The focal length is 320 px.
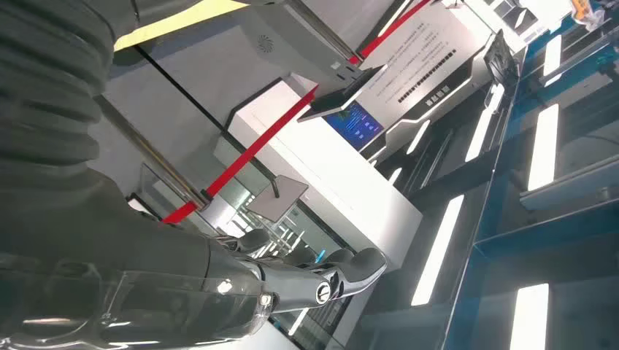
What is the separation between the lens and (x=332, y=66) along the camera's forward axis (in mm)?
1240
